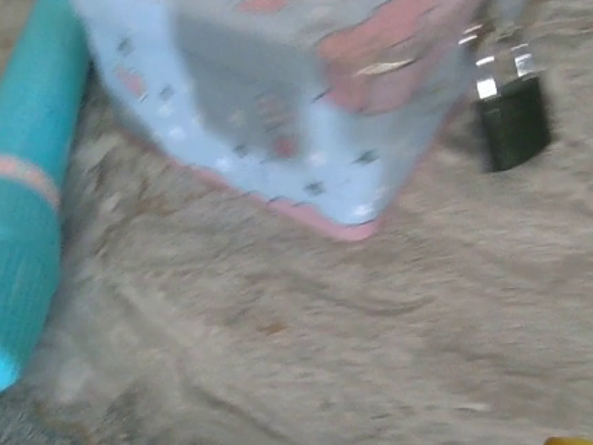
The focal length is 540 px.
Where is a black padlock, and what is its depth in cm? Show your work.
Position in the image: (515, 130)
Edge pixels: (497, 31), (521, 162)
Size in the image = √((521 - 497)² + (162 - 31)²) = 133 px
True size ≈ 5.0 cm
Depth = focal length × true size / size in the image = 540 × 5.0 / 133 = 20.3 cm
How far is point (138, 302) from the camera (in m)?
0.19
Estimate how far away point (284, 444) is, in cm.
15.7
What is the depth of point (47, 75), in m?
0.22
